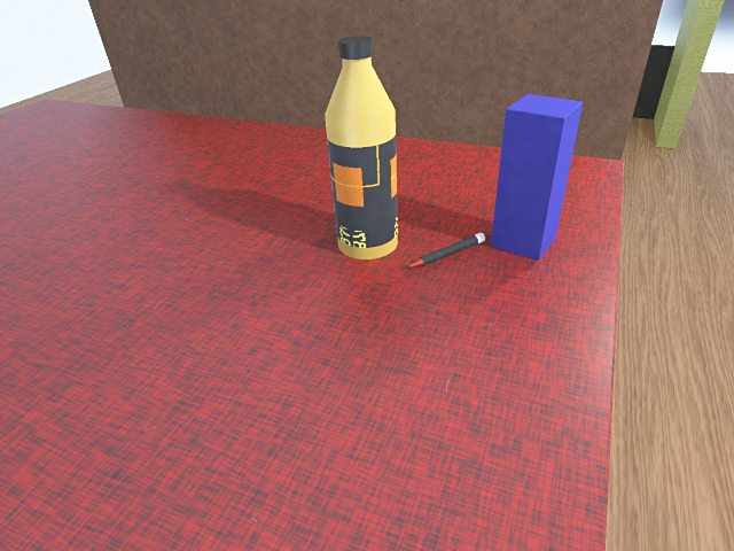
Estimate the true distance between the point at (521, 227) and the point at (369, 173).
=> ~16.5cm
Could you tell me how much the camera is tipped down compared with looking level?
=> ~37 degrees
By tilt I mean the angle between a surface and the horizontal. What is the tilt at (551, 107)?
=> ~0 degrees
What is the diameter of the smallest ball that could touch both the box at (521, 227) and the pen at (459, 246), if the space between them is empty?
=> ~0.8cm
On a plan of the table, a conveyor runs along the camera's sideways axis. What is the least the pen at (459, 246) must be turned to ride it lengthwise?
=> ~31 degrees
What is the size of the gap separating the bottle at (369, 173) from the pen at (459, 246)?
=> ~3.6cm
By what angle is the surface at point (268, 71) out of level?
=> ~90 degrees
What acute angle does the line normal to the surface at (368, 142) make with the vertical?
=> ~90 degrees
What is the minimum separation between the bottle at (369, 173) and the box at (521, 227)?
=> ~10.2cm
